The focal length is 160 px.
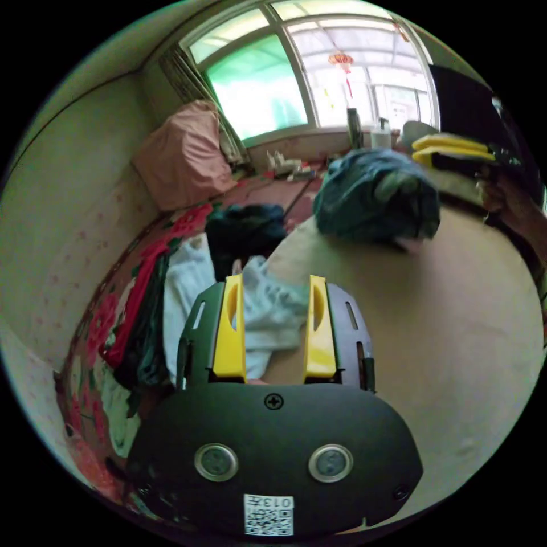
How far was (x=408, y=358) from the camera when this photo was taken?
179mm

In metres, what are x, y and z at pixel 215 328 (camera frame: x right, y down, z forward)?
(-0.031, 0.026, 0.078)

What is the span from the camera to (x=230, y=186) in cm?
114.9

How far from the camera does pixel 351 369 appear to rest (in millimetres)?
60

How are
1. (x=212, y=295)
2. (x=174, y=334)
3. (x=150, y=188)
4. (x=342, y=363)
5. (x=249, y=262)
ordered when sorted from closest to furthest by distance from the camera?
(x=342, y=363)
(x=212, y=295)
(x=174, y=334)
(x=249, y=262)
(x=150, y=188)

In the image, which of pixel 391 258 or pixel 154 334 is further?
pixel 391 258

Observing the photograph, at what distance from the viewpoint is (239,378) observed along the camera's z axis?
0.198ft

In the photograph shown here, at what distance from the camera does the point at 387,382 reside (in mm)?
172

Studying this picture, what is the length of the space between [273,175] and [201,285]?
3.410 ft

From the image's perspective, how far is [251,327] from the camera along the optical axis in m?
0.243

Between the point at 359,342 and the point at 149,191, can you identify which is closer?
the point at 359,342

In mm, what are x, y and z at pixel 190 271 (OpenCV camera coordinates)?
(-170, -13, 296)

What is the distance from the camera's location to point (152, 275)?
302 millimetres

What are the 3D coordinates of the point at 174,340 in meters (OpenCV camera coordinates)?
(-0.157, 0.097, 0.209)

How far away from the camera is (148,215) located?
58.07 inches

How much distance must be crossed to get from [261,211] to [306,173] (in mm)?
546

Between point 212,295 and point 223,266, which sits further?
point 223,266

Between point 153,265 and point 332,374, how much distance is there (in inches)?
16.50

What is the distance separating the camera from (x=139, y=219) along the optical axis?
55.18 inches

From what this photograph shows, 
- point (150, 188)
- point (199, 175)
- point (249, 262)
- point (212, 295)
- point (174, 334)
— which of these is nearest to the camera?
point (212, 295)

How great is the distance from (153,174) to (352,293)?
6.356ft

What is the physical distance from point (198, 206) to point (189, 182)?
0.720ft

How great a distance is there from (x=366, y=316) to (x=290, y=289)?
0.154 meters
